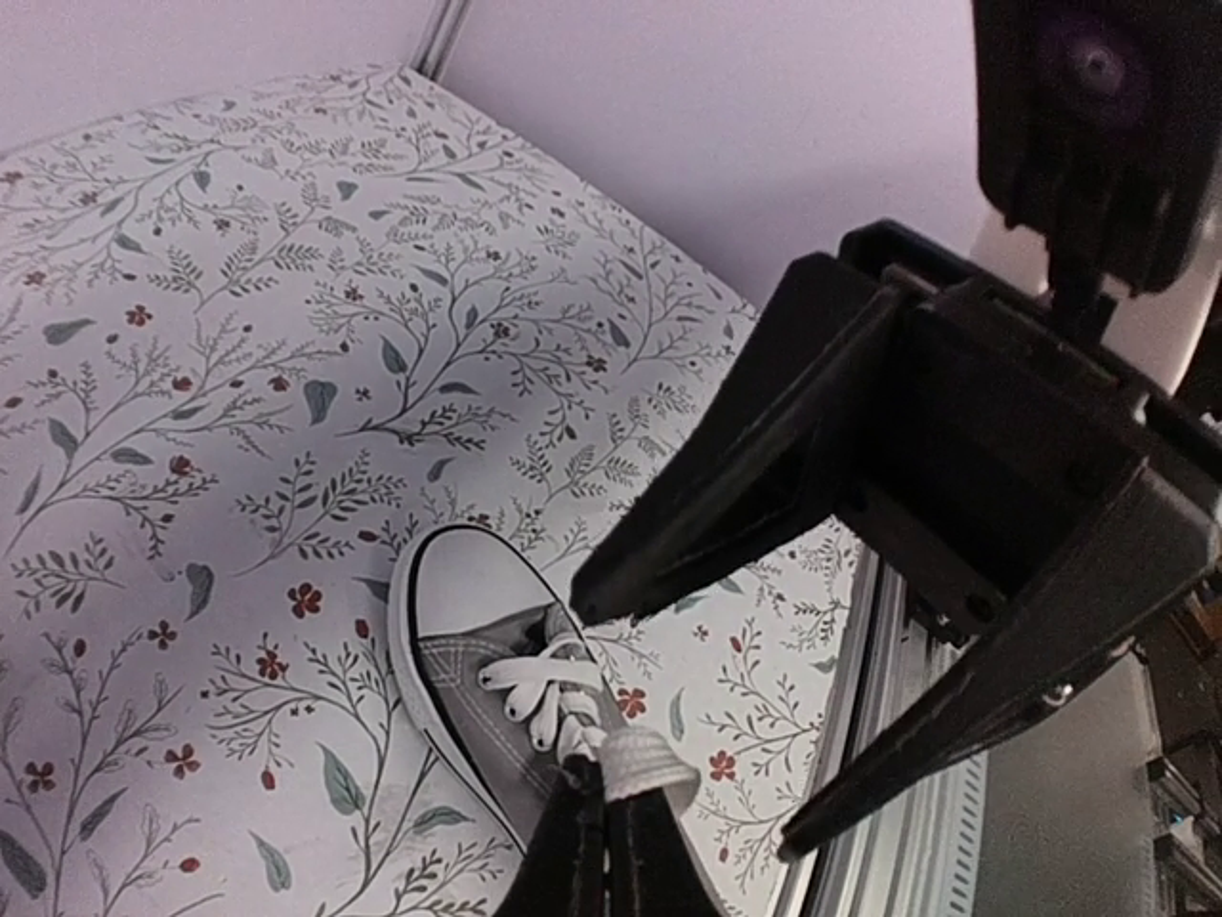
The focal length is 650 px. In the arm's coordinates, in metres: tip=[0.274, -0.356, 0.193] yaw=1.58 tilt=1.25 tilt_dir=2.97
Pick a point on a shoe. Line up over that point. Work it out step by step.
Shoe: pixel (499, 677)
Spot straight below the gripper: (386, 865)
Gap right in the image ≈ 0.025 m
Gap up in the image ≈ 0.074 m
Image right, in the arm's axes = (cos(yaw), sin(yaw)) = (cos(1.58), sin(1.58)) = (-0.009, 1.000)
Image up, in the arm's axes = (-sin(yaw), cos(yaw)) = (-1.000, -0.009)
Move = gap right × image right + gap up × image up = 0.025 × (-0.009, 1.000) + 0.074 × (-1.000, -0.009) = (-0.074, 0.024) m
Goal = tip + move = (0.274, -0.356) + (-0.074, 0.024) = (0.200, -0.332) m
Distance to move = √((-0.074)² + 0.024²) = 0.078 m
Lined up before moving (within 0.02 m)? 0.078 ≥ 0.02, so no
